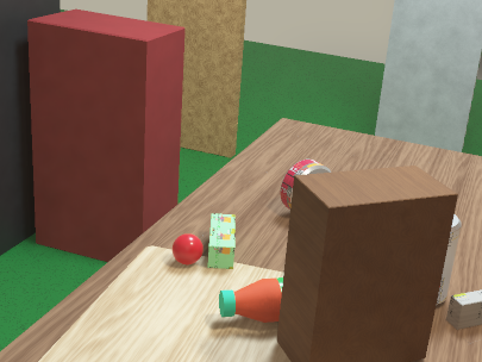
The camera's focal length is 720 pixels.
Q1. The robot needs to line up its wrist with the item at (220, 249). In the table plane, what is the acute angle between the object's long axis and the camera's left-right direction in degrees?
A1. 90°

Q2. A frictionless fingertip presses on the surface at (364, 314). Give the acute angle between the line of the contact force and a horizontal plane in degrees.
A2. 0°

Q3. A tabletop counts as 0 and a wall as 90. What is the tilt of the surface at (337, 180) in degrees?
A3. 0°

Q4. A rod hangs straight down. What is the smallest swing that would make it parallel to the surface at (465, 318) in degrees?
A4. 1°

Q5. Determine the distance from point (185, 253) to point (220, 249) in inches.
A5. 1.8 inches

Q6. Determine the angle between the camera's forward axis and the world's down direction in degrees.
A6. 67°

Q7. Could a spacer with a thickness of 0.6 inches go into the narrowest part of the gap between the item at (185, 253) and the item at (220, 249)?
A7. no

